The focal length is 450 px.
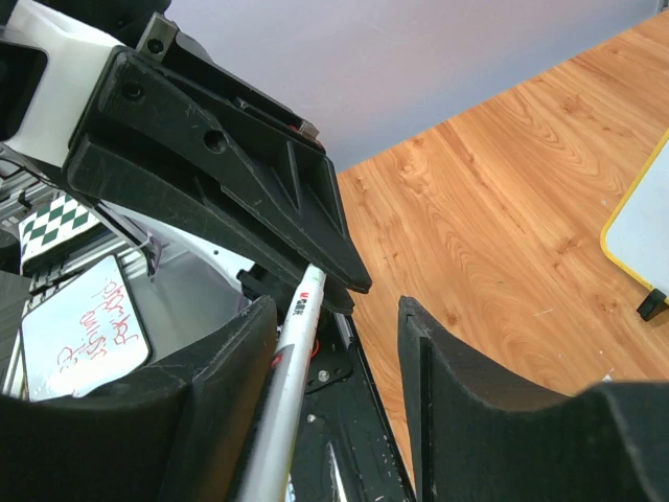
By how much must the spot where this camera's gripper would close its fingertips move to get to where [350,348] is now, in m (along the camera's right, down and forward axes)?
(0.020, 0.104, 0.416)

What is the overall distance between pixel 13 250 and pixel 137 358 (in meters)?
1.131

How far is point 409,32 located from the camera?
0.682m

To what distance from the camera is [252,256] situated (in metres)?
0.187

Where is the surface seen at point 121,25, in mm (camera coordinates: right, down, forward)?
(-103, -109, 219)

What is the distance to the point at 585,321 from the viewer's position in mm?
477

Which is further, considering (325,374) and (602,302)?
(325,374)

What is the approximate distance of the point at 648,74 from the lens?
64.3 cm

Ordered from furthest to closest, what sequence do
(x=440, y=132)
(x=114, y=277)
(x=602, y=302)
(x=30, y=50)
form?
(x=114, y=277)
(x=440, y=132)
(x=602, y=302)
(x=30, y=50)

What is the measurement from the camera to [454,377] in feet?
0.267

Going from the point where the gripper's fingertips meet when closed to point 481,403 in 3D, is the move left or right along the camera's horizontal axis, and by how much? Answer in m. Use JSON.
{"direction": "right", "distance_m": 0.020}

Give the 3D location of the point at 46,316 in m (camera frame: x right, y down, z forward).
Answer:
(-0.527, 0.119, 0.842)

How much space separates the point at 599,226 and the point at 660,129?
18.3 centimetres

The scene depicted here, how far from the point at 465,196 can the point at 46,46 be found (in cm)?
56.3

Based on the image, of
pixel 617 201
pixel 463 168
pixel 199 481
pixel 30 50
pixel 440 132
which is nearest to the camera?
pixel 199 481

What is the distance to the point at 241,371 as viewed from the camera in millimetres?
107

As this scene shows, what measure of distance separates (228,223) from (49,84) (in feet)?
0.267

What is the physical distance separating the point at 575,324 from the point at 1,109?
1.684 ft

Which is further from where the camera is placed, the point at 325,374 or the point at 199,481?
the point at 325,374

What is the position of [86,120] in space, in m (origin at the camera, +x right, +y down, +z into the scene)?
(-0.093, -0.049, 0.172)

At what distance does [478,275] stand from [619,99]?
14.00 inches

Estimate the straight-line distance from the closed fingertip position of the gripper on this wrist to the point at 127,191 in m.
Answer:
0.098

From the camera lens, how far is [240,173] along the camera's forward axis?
175 mm

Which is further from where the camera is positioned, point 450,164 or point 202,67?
point 450,164

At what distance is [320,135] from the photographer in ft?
2.543

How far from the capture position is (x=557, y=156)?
2.040 ft

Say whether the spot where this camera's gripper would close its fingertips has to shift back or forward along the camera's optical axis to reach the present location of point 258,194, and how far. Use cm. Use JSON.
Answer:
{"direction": "forward", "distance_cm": 2.6}
